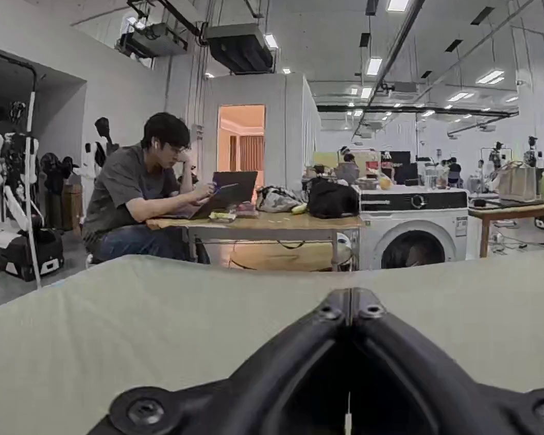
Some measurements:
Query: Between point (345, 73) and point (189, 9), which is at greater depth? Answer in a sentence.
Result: Ranking point (345, 73) and point (189, 9) by depth, the farther comes out as point (345, 73).
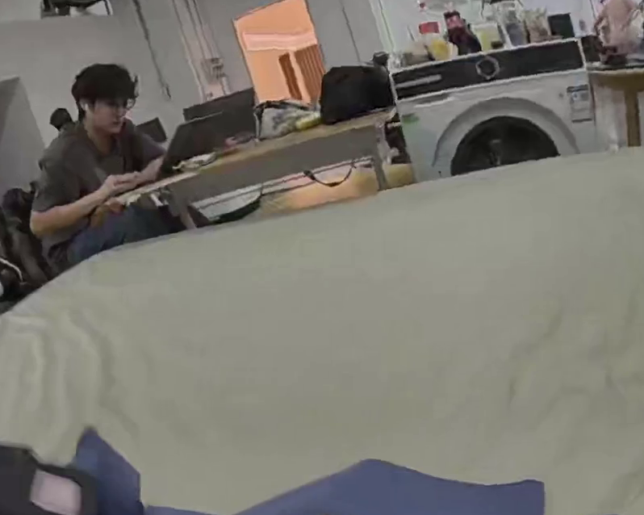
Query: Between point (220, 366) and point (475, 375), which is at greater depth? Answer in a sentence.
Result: Ranking point (220, 366) and point (475, 375) by depth, the farther comes out as point (220, 366).
